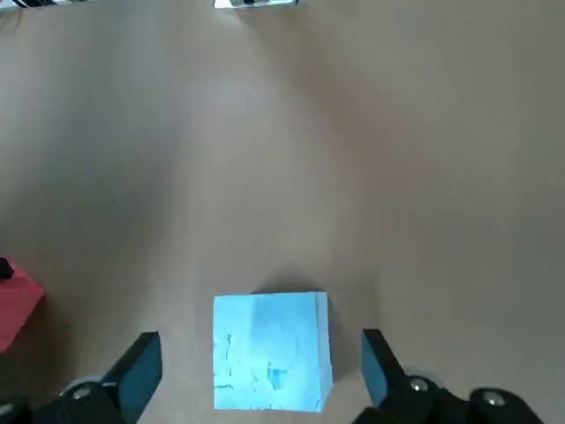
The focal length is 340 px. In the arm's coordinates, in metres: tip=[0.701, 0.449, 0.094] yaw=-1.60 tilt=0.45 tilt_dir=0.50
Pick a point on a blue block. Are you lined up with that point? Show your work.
Blue block: pixel (271, 337)
Going straight down, the gripper lands at: (278, 330)
Offset right in the picture ≈ -0.004 m
Offset up in the picture ≈ -0.004 m
Picture right, in the arm's axes = (cos(yaw), sin(yaw)) = (cos(-1.60), sin(-1.60)) = (-0.029, -1.000)
Picture up, in the arm's axes = (-sin(yaw), cos(yaw)) = (1.000, -0.029)
Move = offset right × picture right + offset up × picture up = -0.004 × (-0.029, -1.000) + (-0.004) × (1.000, -0.029) = (-0.004, 0.004) m
Goal = tip + move = (0.701, 0.449) + (-0.004, 0.004) = (0.697, 0.453) m
Distance to move = √((-0.004)² + 0.004²) = 0.006 m
Lined up (within 0.02 m)? 0.006 < 0.02, so yes
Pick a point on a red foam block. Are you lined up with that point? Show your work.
Red foam block: pixel (22, 293)
Going straight down, the gripper lands at: (278, 330)
Offset right in the picture ≈ -0.225 m
Offset up in the picture ≈ 0.022 m
Picture right, in the arm's axes = (cos(yaw), sin(yaw)) = (cos(-1.60), sin(-1.60)) = (-0.029, -1.000)
Picture up, in the arm's axes = (-sin(yaw), cos(yaw)) = (1.000, -0.029)
Move = offset right × picture right + offset up × picture up = -0.225 × (-0.029, -1.000) + 0.022 × (1.000, -0.029) = (0.029, 0.224) m
Goal = tip + move = (0.701, 0.449) + (0.029, 0.224) = (0.730, 0.673) m
Distance to move = √(0.029² + 0.224²) = 0.226 m
Lined up (within 0.02 m)? 0.226 ≥ 0.02, so no
